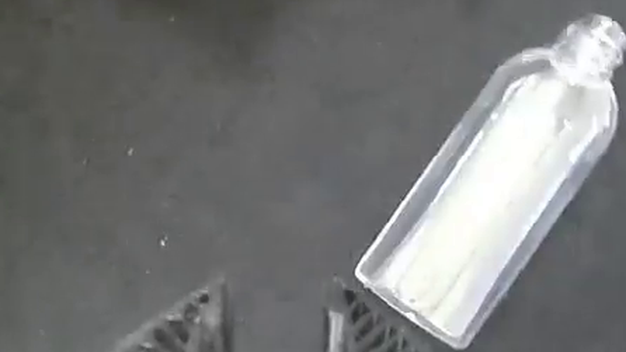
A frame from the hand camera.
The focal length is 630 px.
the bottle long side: 137 mm
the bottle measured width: 52 mm
